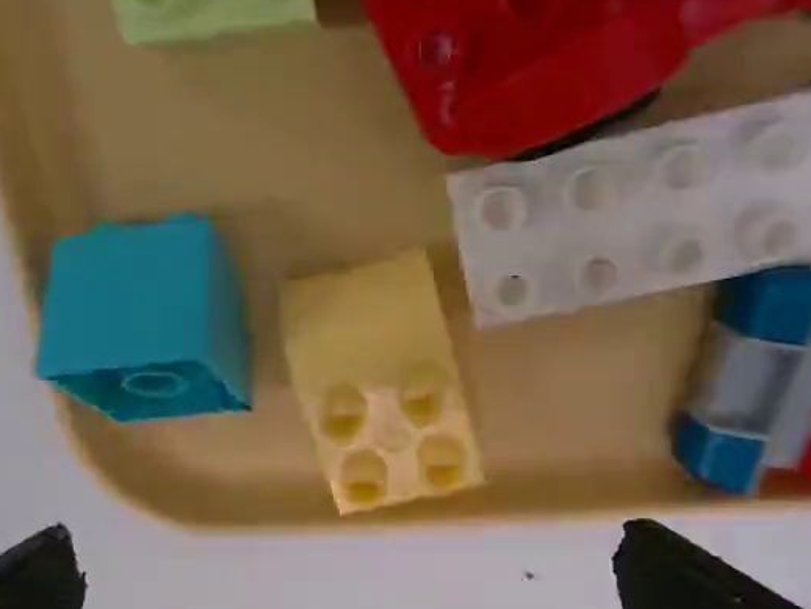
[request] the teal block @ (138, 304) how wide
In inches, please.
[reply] 1.5 inches
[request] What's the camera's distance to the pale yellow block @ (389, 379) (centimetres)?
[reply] 12.0 centimetres
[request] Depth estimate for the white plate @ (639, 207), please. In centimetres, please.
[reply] 10.9 centimetres
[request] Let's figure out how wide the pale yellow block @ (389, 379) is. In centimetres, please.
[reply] 3.2 centimetres
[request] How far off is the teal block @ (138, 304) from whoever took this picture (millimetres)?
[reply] 115 millimetres
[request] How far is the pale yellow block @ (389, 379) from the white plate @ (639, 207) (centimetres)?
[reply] 5.5 centimetres
